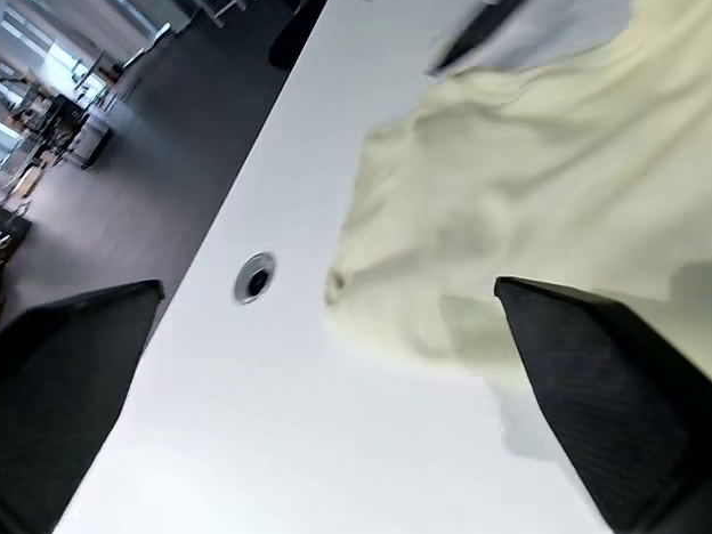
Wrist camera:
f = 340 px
Between the spot at column 520, row 281 and the spot at column 95, row 418, the one that lies farther from the camera is the spot at column 520, row 281.
The distance from the spot at column 520, row 281 to the spot at column 573, row 323 is 1.0 in.
Relative to the camera, the spot at column 573, row 323 sits at a depth of 2.7 in.
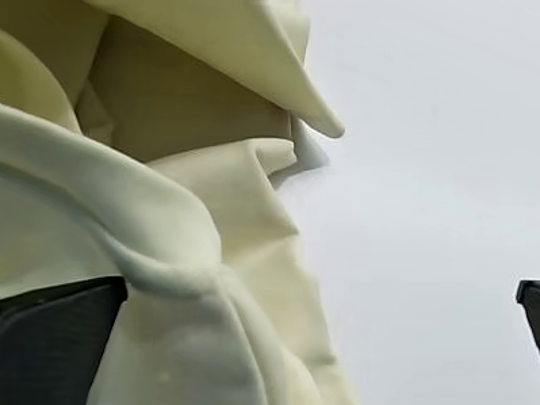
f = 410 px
Between the spot at column 3, row 149 and the spot at column 341, row 318, the one that lies farther from the camera is the spot at column 341, row 318.
The distance from the shirt at column 164, row 225 to the spot at column 3, row 149 is 1.3 in.
Relative to the camera, the shirt at column 164, row 225 sits at a depth of 3.7 in.
